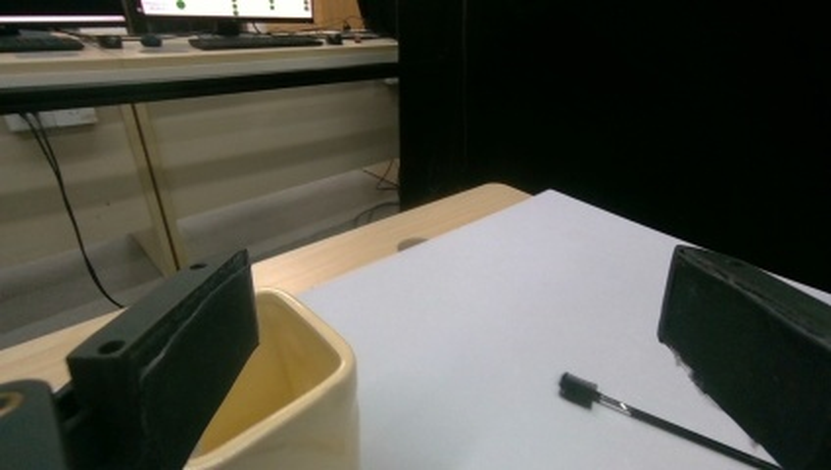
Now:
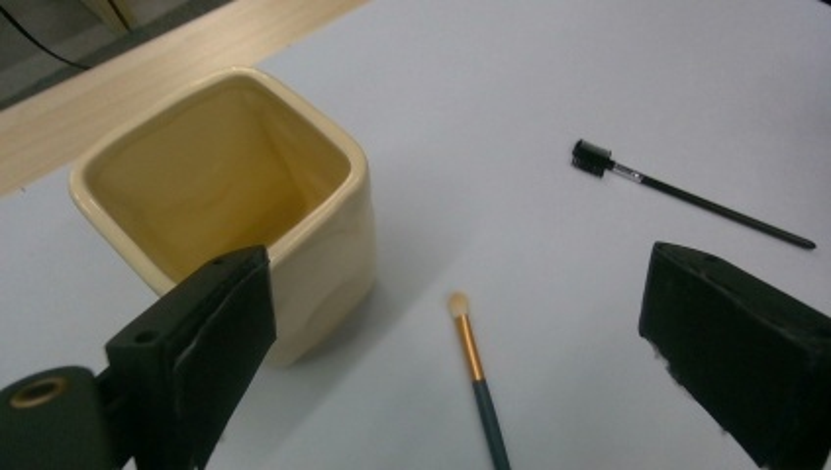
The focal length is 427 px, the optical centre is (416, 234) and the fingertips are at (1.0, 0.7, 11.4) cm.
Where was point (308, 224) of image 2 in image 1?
[292, 409]
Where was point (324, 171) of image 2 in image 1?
[318, 373]
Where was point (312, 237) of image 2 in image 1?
[291, 425]
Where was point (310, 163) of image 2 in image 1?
[308, 368]
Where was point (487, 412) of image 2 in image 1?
out of view
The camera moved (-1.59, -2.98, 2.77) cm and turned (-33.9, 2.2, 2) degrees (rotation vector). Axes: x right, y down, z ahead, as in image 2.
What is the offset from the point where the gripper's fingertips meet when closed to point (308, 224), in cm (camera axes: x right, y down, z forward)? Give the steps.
Same point in image 1: (292, 409)
Lens distortion: small
Without the rotation = (292, 409) rotated by (33.9, -2.2, -2) degrees = (283, 151)
Disparity in y = 151 − 224 = -73 px
Pixels from centre = 151 − 234 = -83 px
Depth = (focal length × move down − pixels from centre × move ahead) / disparity = (427 × (-2.98) − (-83) × 2.77) / (-73) = (-1272.46 − (-229.91)) / (-73) = -1042.55 / (-73) = 14.3 cm
Right of the camera = (x − centre x) × depth / focal length = (308 − 416) × 14.3 / 427 = -3.6 cm
Down from the camera = (y − centre y) × depth / focal length = (224 − 234) × 14.3 / 427 = -0.3 cm
Offset = (right, down, depth) − fingertips = (-3.6, -0.3, 14.3) − (1.0, 0.7, 11.4) = (-4.6, -1.0, 2.9) cm
Between the fingers? no
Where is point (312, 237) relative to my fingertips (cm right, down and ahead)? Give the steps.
Same point in image 1: (291, 425)
Lens distortion: small
Without the rotation = (291, 425) rotated by (33.9, -2.2, -2) degrees = (285, 165)
Disparity in y = 165 − 237 = -72 px
Pixels from centre = 165 − 234 = -69 px
Depth = (focal length × move down − pixels from centre × move ahead) / disparity = (427 × (-2.98) − (-69) × 2.77) / (-72) = (-1272.46 − (-191.13)) / (-72) = -1081.33 / (-72) = 15.0 cm
Right of the camera = (x − centre x) × depth / focal length = (312 − 416) × 15.0 / 427 = -3.7 cm
Down from the camera = (y − centre y) × depth / focal length = (237 − 234) × 15.0 / 427 = 0.1 cm
Offset = (right, down, depth) − fingertips = (-3.7, 0.1, 15.0) − (1.0, 0.7, 11.4) = (-4.7, -0.6, 3.6) cm
Between the fingers? no
